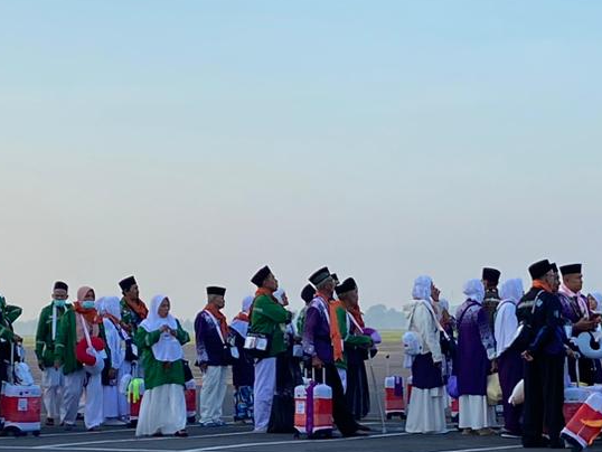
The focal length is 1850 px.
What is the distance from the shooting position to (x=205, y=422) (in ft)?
89.6

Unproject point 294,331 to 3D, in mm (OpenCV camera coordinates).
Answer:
(-87, 1478, 25810)

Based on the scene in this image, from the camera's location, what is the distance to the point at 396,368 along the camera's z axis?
2739 inches

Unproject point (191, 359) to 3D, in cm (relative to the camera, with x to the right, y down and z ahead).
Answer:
(-364, 446, 6151)

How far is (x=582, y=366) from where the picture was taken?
2370 centimetres

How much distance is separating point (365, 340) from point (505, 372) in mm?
1834

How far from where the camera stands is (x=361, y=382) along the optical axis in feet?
84.8

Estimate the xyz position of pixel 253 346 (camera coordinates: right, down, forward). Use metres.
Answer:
(-0.64, 1.62, 24.84)

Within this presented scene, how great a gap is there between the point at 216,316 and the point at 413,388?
157 inches

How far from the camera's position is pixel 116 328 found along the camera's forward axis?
28130 mm

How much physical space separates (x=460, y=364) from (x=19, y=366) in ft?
21.4

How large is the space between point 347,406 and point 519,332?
358cm

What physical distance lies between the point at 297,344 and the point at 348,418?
6.54ft

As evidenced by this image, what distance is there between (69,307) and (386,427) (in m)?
4.97

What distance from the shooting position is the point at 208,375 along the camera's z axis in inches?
1071

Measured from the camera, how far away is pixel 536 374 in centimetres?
2125

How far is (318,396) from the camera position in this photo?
2337 centimetres

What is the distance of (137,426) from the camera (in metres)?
25.2
